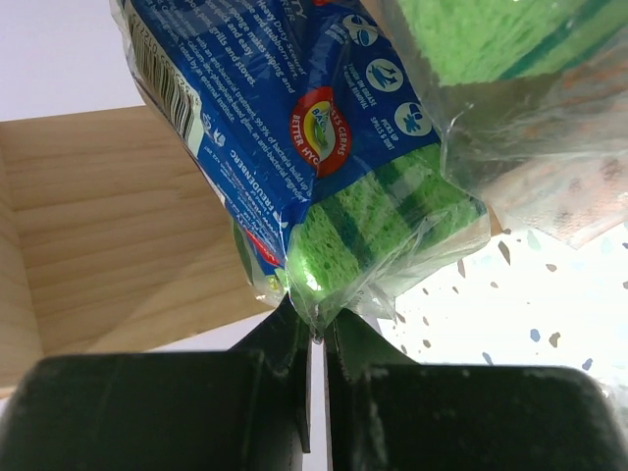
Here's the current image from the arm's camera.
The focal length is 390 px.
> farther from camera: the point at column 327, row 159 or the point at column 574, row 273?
the point at column 574, row 273
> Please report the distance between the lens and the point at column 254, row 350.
roughly 81 mm
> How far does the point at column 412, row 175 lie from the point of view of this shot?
roughly 107 mm
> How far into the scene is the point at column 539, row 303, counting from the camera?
roughly 383 mm
